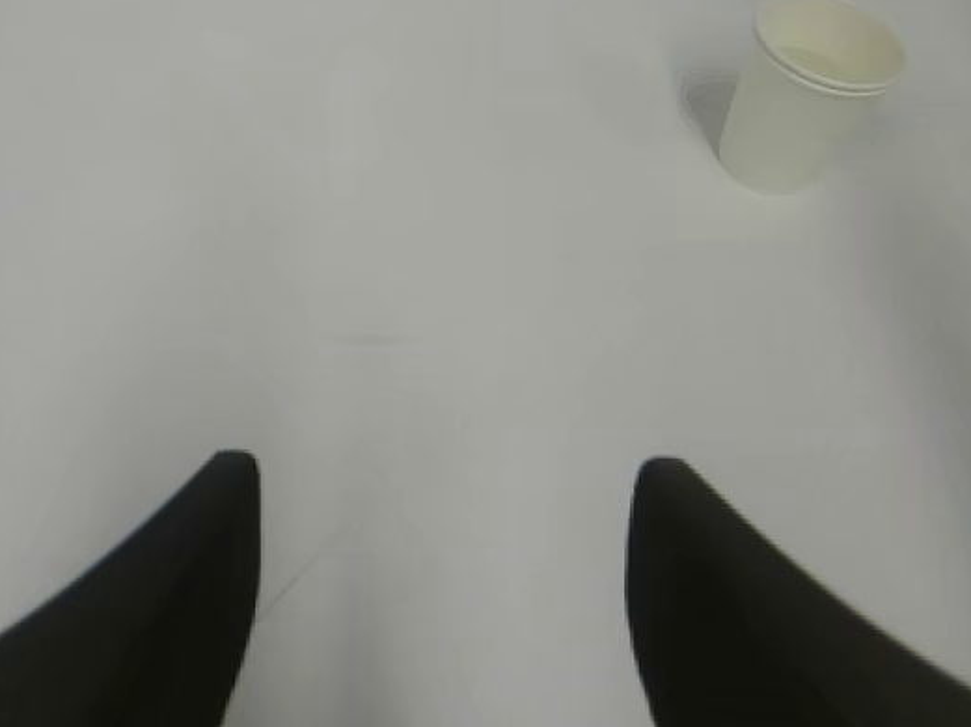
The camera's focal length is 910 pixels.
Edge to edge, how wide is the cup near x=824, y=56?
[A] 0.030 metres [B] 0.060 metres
[B]
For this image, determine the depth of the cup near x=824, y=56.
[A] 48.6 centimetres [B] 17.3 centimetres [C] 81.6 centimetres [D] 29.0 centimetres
[A]
